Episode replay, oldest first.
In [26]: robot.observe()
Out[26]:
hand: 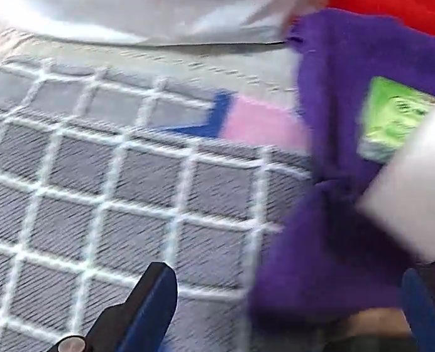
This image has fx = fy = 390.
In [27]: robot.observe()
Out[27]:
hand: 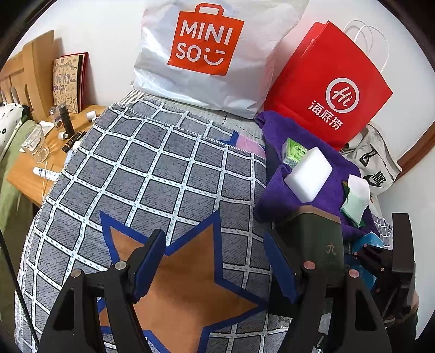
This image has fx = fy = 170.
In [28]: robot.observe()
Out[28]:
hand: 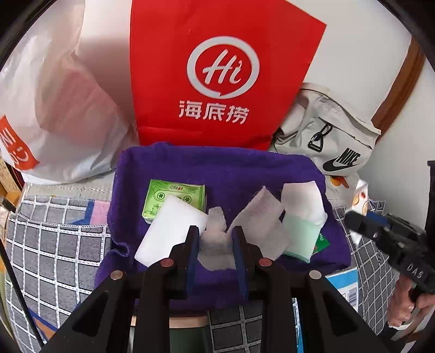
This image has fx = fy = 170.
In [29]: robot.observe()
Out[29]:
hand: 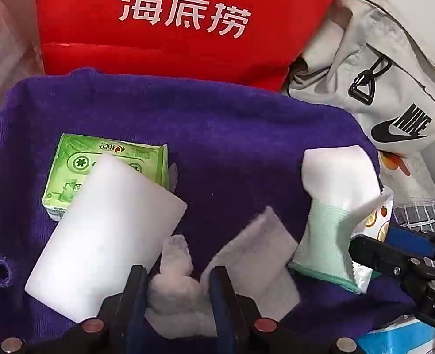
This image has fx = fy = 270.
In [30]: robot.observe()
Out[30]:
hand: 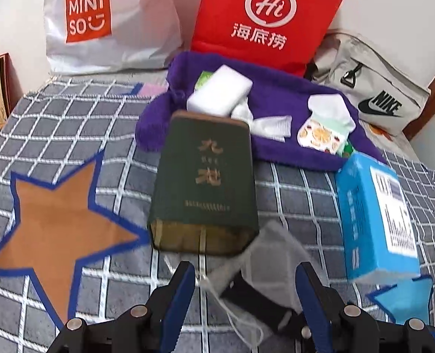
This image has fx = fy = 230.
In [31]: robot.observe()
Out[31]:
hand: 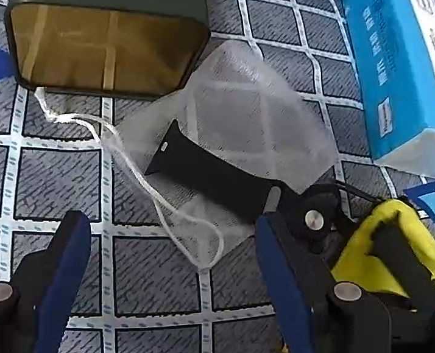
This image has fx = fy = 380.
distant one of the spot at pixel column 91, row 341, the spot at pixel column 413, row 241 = the spot at pixel column 413, row 241
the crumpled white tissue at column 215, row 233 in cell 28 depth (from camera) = 126 millimetres
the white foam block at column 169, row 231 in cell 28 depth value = 155 millimetres
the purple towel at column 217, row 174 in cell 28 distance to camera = 261 millimetres
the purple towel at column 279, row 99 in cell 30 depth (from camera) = 384 millimetres
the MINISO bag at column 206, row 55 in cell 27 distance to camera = 164 millimetres
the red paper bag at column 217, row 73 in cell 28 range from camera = 163 millimetres
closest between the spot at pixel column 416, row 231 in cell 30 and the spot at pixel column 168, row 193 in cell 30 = the spot at pixel column 168, row 193 in cell 30
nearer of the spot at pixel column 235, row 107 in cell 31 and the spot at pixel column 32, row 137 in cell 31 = the spot at pixel column 32, row 137 in cell 31
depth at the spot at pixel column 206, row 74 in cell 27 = 192 millimetres
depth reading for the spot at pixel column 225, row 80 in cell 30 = 284 millimetres
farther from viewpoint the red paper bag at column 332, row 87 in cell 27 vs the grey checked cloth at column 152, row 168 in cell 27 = the red paper bag
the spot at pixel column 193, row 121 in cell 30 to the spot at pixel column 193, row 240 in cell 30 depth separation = 40 millimetres
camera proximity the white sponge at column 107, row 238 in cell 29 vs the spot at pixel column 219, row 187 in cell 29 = the white sponge at column 107, row 238 in cell 29
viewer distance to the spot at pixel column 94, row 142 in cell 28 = 172 millimetres
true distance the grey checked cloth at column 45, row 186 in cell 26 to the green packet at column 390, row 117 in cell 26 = 210 millimetres
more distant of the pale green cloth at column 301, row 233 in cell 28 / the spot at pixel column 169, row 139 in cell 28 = the spot at pixel column 169, row 139 in cell 28
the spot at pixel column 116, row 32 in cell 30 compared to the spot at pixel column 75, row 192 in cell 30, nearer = the spot at pixel column 75, row 192 in cell 30
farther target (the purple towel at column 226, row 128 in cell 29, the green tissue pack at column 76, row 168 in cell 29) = the purple towel
